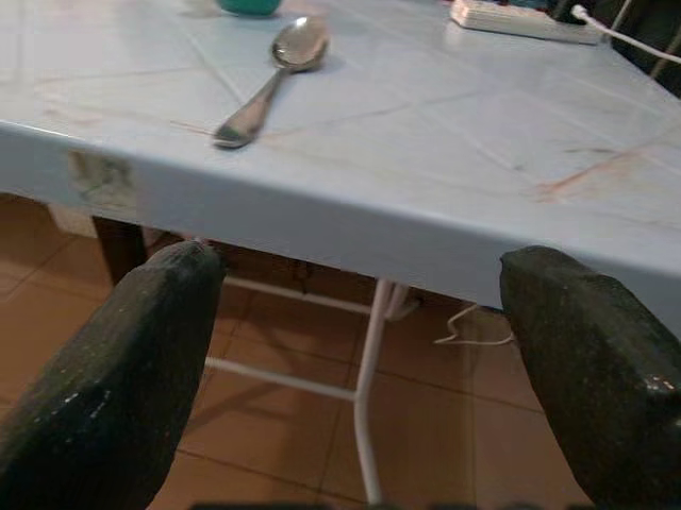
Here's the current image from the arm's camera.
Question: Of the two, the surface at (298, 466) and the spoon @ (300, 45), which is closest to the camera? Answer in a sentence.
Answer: It's the spoon @ (300, 45).

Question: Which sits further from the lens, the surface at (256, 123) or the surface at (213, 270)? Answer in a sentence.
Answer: It would be the surface at (256, 123).

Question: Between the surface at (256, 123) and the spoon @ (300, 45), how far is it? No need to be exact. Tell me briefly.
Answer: Around 5 inches.

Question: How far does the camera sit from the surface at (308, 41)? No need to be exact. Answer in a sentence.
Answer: It's about 12 inches away.

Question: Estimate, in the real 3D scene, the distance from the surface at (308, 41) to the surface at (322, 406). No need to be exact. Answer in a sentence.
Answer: It's about 30 inches.

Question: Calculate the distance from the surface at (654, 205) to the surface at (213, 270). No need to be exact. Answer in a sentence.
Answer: The distance is about 9 inches.

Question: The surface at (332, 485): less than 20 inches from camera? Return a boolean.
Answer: False

